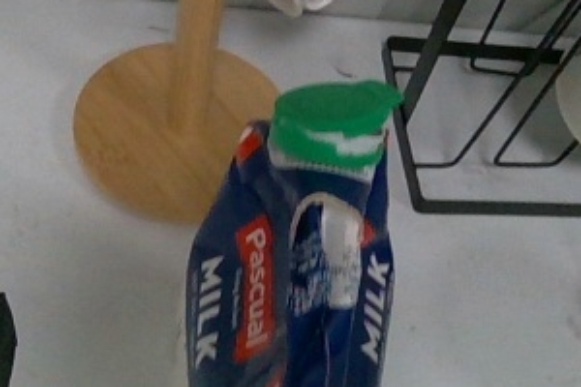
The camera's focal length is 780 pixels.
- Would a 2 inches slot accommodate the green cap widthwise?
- yep
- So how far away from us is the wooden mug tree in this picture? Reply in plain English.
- The wooden mug tree is at a depth of 17.5 inches.
